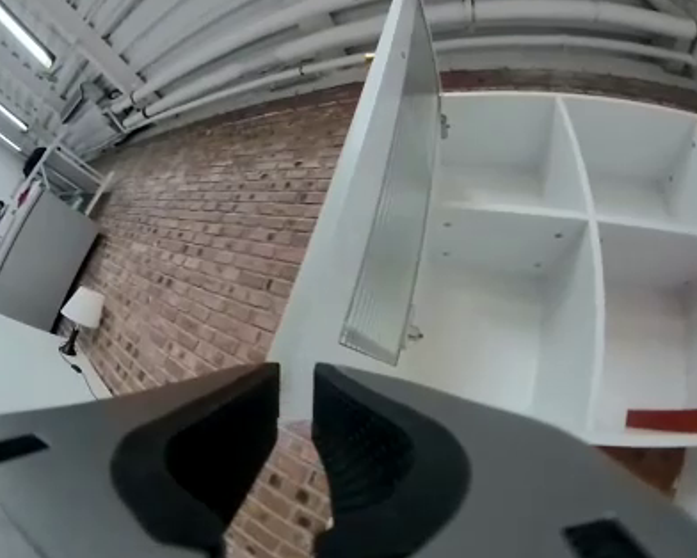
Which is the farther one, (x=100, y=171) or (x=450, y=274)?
(x=100, y=171)

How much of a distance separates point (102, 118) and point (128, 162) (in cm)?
75.2

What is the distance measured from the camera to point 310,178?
990 millimetres

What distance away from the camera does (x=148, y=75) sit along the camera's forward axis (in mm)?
1561

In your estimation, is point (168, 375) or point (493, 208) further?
point (168, 375)

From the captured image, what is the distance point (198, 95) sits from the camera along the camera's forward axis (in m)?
1.32

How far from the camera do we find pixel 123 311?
3.533 ft

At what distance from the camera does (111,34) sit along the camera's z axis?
111.3 cm

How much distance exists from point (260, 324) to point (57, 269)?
5.458 feet

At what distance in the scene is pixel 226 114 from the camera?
1.46 m

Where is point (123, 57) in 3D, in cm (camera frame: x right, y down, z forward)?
(-195.2, -194.8, 135.7)

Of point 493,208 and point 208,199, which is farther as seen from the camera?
point 208,199

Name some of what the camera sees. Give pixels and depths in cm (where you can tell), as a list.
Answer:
- cabinet door (381, 198)
- red book (690, 416)
- brick wall (201, 223): 111.0 cm

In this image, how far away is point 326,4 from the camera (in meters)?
0.74

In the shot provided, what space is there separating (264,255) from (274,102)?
103.0 cm

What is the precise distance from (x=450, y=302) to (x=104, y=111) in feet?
10.63

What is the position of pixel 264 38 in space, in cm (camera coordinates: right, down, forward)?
(-45.5, -144.5, 116.8)

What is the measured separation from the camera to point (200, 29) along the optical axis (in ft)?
3.80
